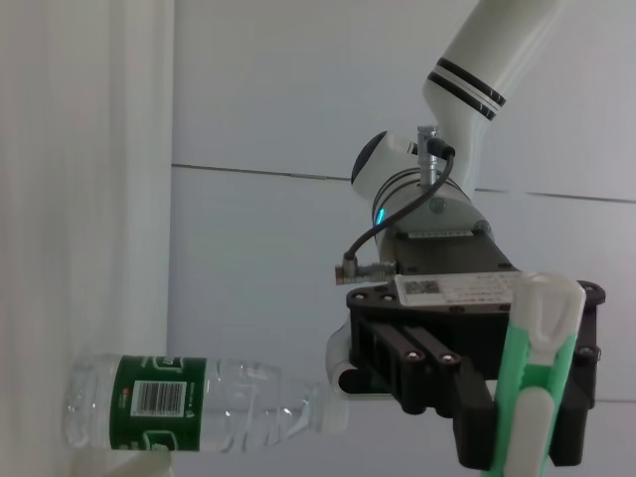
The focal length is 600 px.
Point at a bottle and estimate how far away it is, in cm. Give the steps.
Position in the image: (131, 402)
Edge pixels: (66, 400), (346, 410)
Apparent size = sqrt((346 - 66)**2 + (410 - 400)**2) = 280 px
Real size ~ 17.4 cm
Depth = focal length * real size / apparent size = 600 * 17.4 / 280 = 37.3 cm
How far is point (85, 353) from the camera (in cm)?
41.5
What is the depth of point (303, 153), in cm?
83.3
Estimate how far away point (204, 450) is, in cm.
38.6
